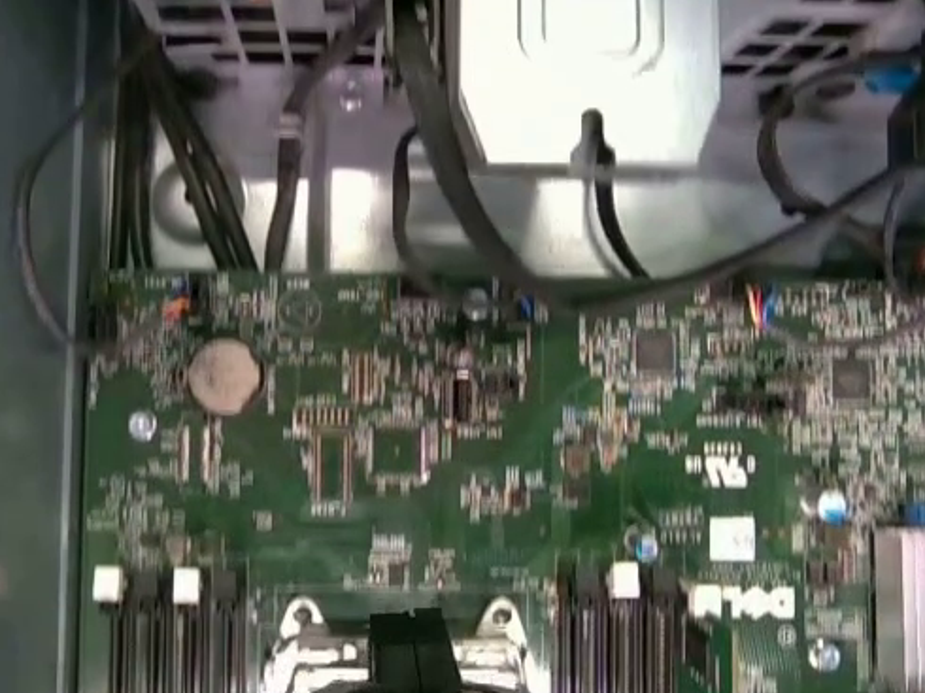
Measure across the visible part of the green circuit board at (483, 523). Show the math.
True size ~ 22.7 cm
Endpoints: (84, 513), (875, 533)
Size in pixels = sqrt((875 - 84)**2 + (533 - 513)**2) = 791 px
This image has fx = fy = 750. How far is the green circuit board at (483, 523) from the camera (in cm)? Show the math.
Distance from the camera = focal length * true size / size in pixels = 750 * 22.7 / 791 = 21.5 cm
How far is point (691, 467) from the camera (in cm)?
21.4
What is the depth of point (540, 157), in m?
0.135
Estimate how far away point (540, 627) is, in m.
0.211
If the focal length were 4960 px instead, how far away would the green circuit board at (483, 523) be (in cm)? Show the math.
Distance from the camera = focal length * true size / size in pixels = 4960 * 22.7 / 791 = 142.3 cm
